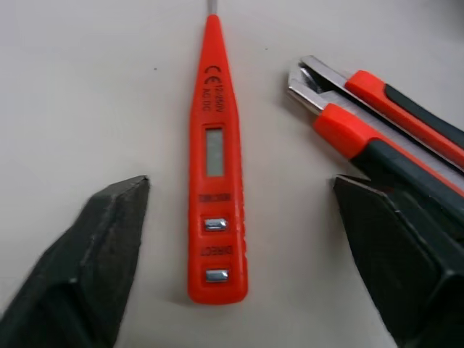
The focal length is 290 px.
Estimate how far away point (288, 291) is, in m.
0.095
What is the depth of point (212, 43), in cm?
11.7
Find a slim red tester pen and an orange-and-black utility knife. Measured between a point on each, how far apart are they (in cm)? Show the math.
Slim red tester pen: pixel (215, 182), depth ≈ 9.7 cm
Orange-and-black utility knife: pixel (377, 138), depth ≈ 9.9 cm
Offset across the image ≈ 5.9 cm
Depth offset = 9.9 - 9.7 = 0.2 cm
Total distance = sqrt(offset across the image^2 + depth offset^2) = sqrt(5.9^2 + 0.2^2) = 5.9 cm
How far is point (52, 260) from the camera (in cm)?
5.8
